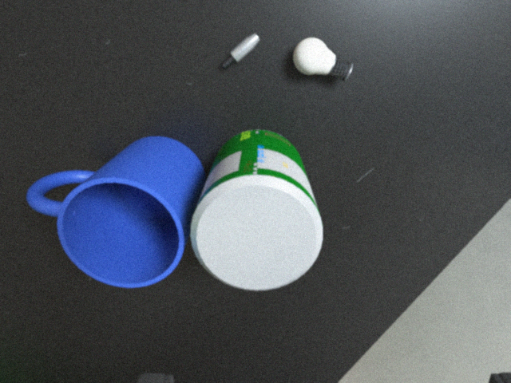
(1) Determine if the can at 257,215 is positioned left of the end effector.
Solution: Yes.
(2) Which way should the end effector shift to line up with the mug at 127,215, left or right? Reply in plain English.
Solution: To reach the mug at 127,215, the hand has to go left.
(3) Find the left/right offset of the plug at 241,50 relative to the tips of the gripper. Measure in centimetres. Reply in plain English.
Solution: Taken left-right from the claw, the plug at 241,50 is located 3.8 centimetres to the left.
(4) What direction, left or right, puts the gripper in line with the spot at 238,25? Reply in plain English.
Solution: Relative to the end effector, the spot at 238,25 falls on the left.
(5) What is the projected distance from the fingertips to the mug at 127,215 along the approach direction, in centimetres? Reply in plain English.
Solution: The axial distance from the jaws to the mug at 127,215 is 17.7 centimetres.
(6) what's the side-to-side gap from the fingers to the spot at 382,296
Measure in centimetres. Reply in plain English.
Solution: The TCP must translate sideways to align with the spot at 382,296, by 9.5 centimetres to the right.
